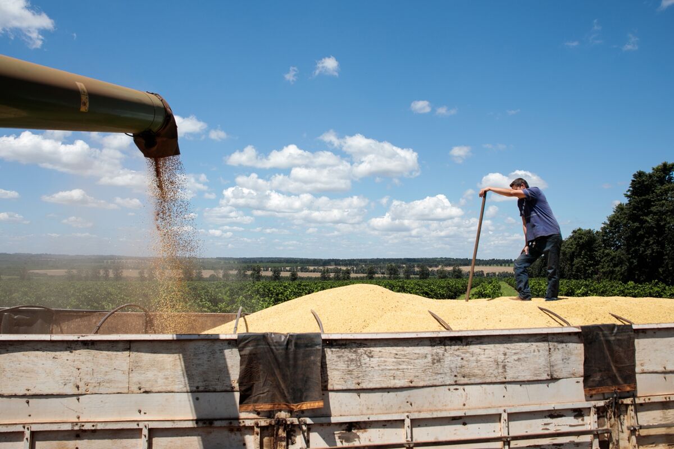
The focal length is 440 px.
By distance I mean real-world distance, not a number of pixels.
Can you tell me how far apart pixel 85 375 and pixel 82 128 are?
5.88 feet

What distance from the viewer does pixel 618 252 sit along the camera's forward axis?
4272 cm

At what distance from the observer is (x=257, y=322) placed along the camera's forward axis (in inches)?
208

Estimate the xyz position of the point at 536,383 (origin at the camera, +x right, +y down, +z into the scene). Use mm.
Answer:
(1606, 1285, 3561)

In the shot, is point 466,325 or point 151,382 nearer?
point 151,382

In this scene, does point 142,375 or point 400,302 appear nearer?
point 142,375

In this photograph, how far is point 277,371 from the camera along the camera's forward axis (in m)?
3.25

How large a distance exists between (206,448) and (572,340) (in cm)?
302

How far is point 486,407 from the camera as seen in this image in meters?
3.47

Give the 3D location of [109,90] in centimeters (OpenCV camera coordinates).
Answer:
(-167, -98, 324)

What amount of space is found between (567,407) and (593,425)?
30 centimetres

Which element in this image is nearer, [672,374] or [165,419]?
[165,419]

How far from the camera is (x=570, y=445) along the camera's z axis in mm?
3574

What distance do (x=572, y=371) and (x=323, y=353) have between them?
2082 millimetres

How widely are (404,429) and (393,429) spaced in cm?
8

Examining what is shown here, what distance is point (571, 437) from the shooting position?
141 inches

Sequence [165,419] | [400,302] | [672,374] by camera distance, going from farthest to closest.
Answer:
[400,302] > [672,374] > [165,419]

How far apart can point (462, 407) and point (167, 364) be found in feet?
7.45

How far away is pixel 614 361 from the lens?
3697 mm

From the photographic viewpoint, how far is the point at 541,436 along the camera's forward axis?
352cm

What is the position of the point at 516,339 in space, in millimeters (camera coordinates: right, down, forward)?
(1445, 925, 3555)

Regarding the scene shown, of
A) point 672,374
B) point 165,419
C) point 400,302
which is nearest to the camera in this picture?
point 165,419

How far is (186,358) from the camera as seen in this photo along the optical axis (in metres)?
3.26
